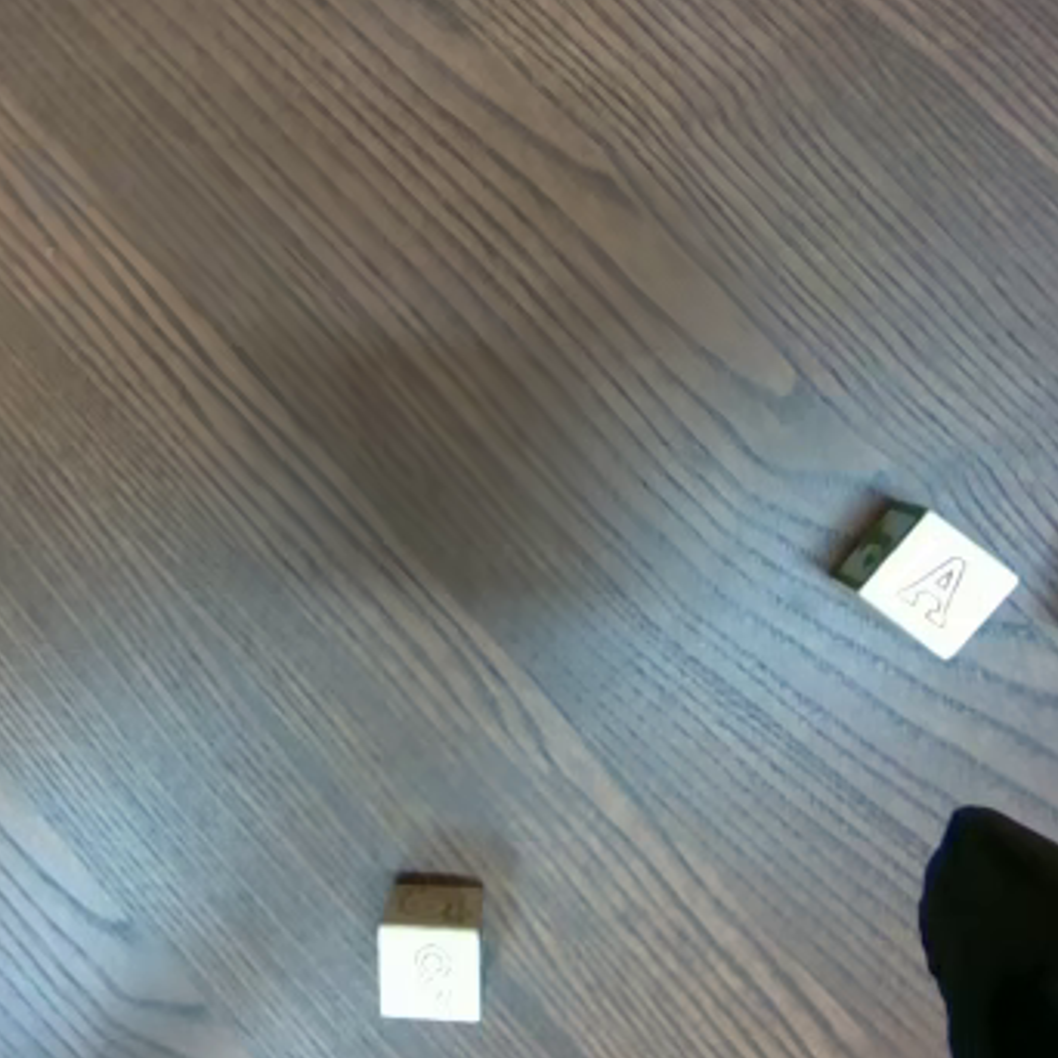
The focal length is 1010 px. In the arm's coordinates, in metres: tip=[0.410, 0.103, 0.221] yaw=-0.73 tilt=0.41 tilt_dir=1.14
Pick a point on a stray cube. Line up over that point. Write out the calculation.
Stray cube: at (428, 935)
Spot straight below the gripper: (475, 571)
Offset right in the image ≈ -0.011 m
Offset up in the image ≈ -0.108 m
Image right, in the arm's axes = (cos(yaw), sin(yaw)) = (cos(-0.73), sin(-0.73)) = (0.745, -0.667)
Image up, in the arm's axes = (-sin(yaw), cos(yaw)) = (0.667, 0.745)
Move = offset right · image right + offset up · image up = -0.011 · (0.745, -0.667) + (-0.108) · (0.667, 0.745) = (-0.080, -0.073) m
Goal = tip + move = (0.410, 0.103) + (-0.080, -0.073) = (0.330, 0.030) m
Length of the move = √((-0.080)² + (-0.073)²) = 0.108 m
Lined up already (within 0.02 m)? 0.108 ≥ 0.02, so no
